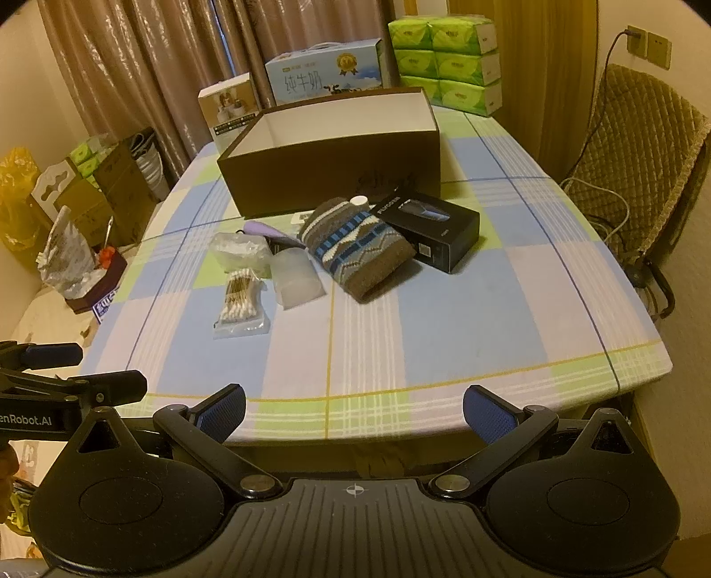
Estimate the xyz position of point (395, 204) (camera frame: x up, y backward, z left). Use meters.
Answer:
(0.135, -0.421, -0.053)

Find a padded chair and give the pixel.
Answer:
[640,160]

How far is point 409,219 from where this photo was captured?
0.39m

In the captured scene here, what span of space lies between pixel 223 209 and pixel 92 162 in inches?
45.49

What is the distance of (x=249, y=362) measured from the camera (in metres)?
0.35

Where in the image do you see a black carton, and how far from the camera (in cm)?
(433, 226), 37.7 cm

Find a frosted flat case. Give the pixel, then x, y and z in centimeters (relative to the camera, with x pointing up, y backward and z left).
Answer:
[295, 276], at (3.8, -41.3, 7.5)

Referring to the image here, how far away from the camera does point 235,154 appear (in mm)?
507

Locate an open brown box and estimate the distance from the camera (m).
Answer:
(329, 171), 0.463 m

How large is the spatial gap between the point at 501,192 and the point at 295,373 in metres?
0.41

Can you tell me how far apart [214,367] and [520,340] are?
0.34 meters

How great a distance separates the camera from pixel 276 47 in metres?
1.19

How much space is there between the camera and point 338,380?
0.32 meters

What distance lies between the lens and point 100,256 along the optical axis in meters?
0.98

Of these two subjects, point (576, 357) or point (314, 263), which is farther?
point (314, 263)

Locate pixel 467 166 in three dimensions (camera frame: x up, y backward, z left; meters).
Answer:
(0.252, -0.536, -0.203)

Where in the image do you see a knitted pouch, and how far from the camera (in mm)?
[355, 245], 387 mm

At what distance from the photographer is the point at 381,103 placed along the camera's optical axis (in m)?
0.58

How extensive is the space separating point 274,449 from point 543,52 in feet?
3.71

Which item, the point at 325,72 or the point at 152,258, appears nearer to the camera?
the point at 152,258

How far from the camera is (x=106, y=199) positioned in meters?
0.97
